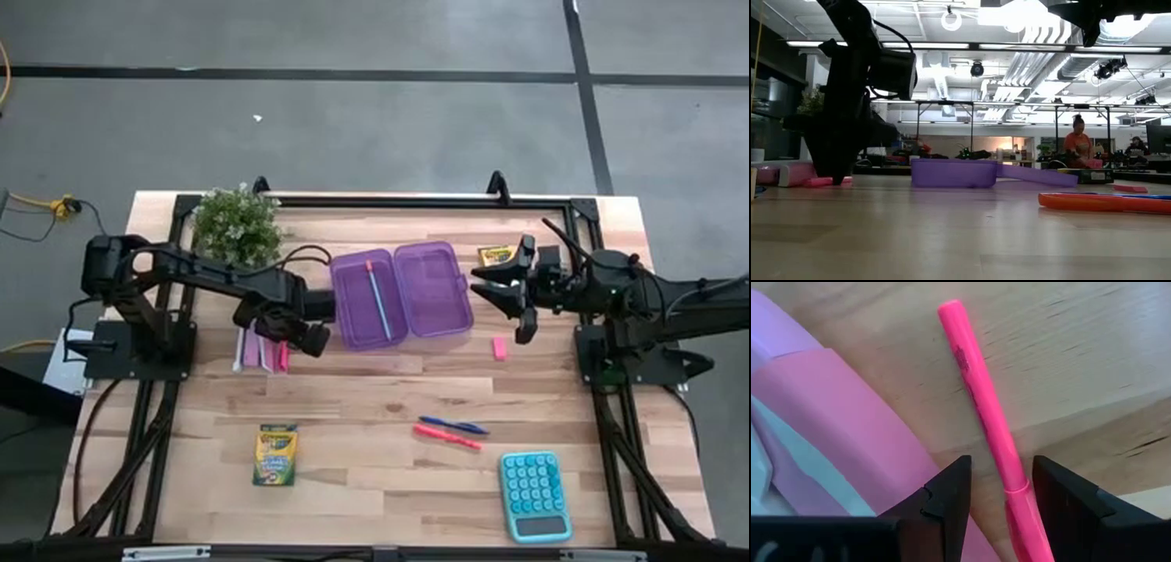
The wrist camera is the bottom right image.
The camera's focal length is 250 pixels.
The sideways correction needed to align the end effector with the pink pen at (987, 410) is 0.009 metres left.
The gripper, to aim squarely at the pink pen at (987, 410), must move in the image up.
